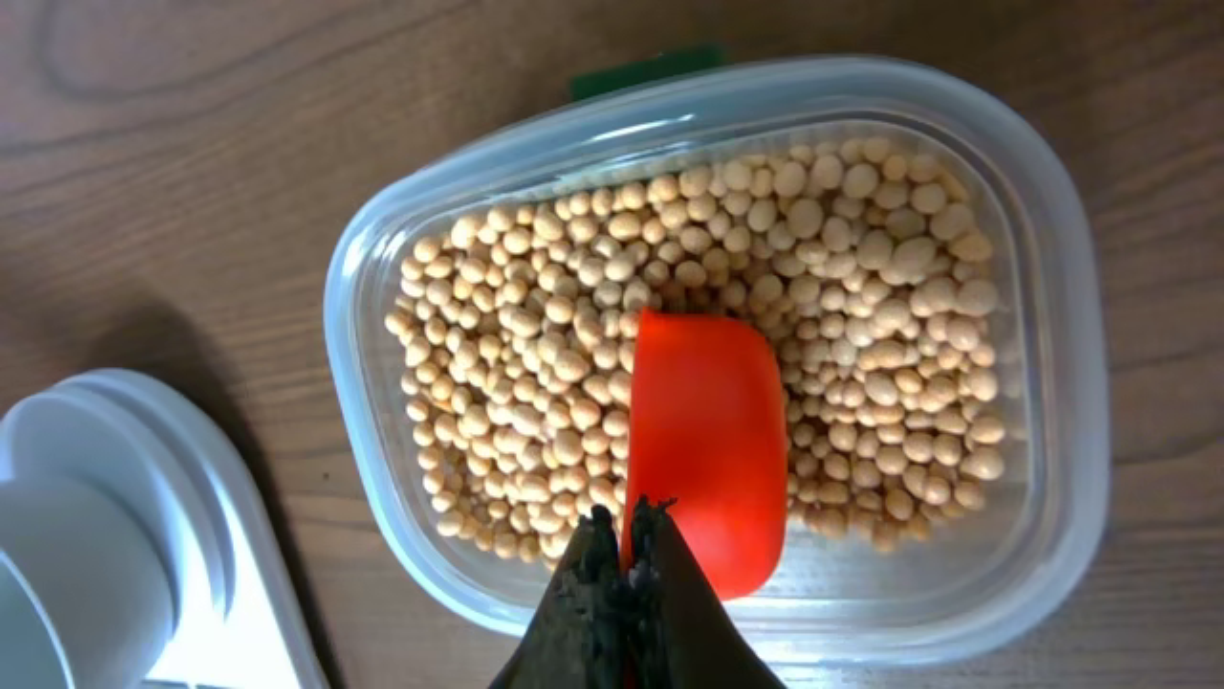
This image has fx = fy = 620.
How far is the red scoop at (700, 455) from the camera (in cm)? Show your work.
True size ≈ 3.0 cm
Endpoints: (629, 451), (784, 461)
Size in pixels = √((784 - 629)² + (461 - 451)²) = 155 px
Distance from the camera = focal length × true size / size in pixels = 620 × 3.0 / 155 = 12.0 cm
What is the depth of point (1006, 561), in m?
0.116
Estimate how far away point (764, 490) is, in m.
0.113
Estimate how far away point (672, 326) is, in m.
0.125
